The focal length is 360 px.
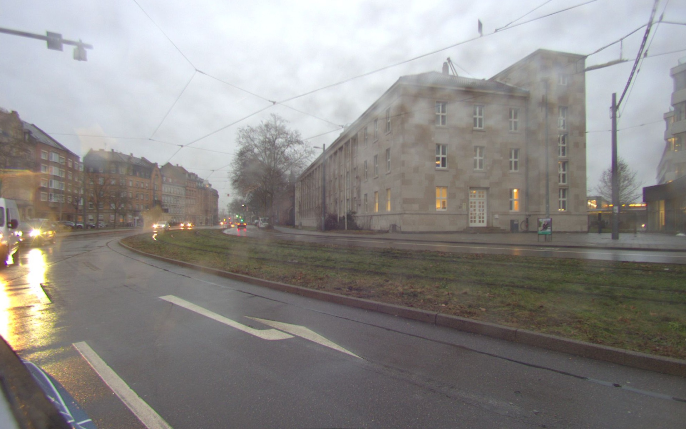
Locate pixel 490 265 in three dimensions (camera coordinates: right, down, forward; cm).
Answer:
(454, 152, 1060)

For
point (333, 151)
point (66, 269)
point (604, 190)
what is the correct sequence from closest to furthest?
point (66, 269)
point (333, 151)
point (604, 190)

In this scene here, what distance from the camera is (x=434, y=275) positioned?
8765mm

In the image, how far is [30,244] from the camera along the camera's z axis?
22.3 m

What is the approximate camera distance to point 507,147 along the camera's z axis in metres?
31.5

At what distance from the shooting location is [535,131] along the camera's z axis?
31146 millimetres

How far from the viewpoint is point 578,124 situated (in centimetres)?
3171

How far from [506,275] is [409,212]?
67.1ft

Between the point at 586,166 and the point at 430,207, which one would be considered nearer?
the point at 430,207

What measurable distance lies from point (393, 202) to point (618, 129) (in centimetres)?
1581

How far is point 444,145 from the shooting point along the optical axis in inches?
1188

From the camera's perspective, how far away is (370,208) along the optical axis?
36.7m

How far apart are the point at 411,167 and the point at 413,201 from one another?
108 inches

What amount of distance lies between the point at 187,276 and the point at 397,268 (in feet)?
18.6

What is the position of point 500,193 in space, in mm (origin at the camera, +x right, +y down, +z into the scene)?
(14234, -1724, 31243)

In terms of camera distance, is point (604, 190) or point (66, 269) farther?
point (604, 190)

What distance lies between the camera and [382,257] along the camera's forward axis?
13.1 m

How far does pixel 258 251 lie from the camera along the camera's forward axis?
16.5m

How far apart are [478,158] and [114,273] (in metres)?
28.7

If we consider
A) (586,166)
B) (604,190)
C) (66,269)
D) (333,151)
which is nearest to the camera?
(66,269)

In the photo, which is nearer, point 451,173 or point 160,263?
point 160,263

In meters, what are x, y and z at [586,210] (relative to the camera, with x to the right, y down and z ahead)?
(22.01, -0.28, 31.55)

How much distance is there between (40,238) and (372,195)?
86.5 ft
